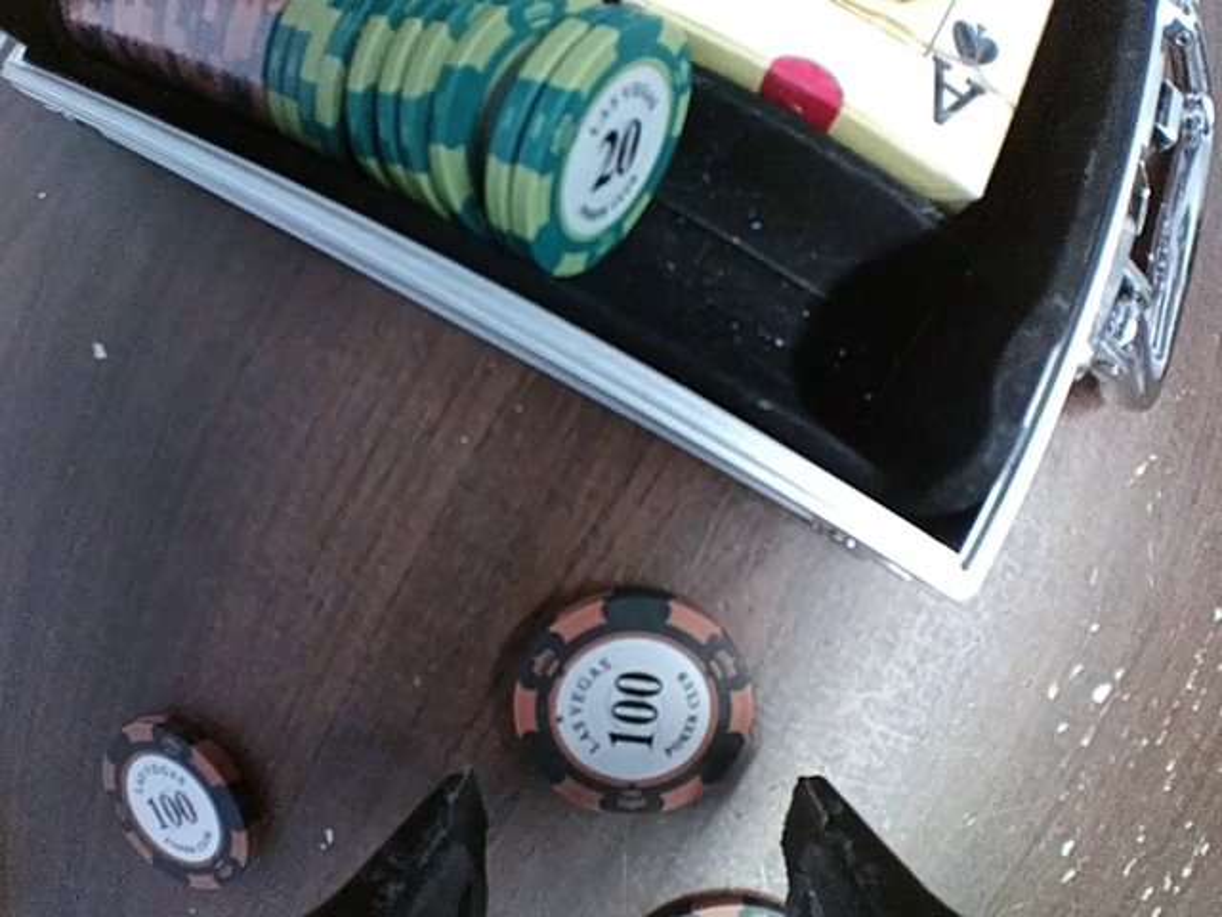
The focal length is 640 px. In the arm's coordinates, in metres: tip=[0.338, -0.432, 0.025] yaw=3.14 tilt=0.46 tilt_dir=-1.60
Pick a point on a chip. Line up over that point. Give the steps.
Chip: at (634, 698)
Where the gripper would land: (633, 786)
Gap right in the image ≈ 0.000 m
Gap up in the image ≈ 0.017 m
Image right, in the arm's axes = (cos(yaw), sin(yaw)) = (cos(3.14), sin(3.14)) = (-1.000, 0.002)
Image up, in the arm's axes = (-sin(yaw), cos(yaw)) = (-0.002, -1.000)
Move = gap right × image right + gap up × image up = 0.000 × (-1.000, 0.002) + 0.017 × (-0.002, -1.000) = (0.000, -0.017) m
New position = tip + move = (0.338, -0.432) + (0.000, -0.017) = (0.338, -0.449) m
Length of the move = √(0.000² + (-0.017)²) = 0.017 m
Already lined up (within 0.02 m)? 0.017 < 0.02, so yes
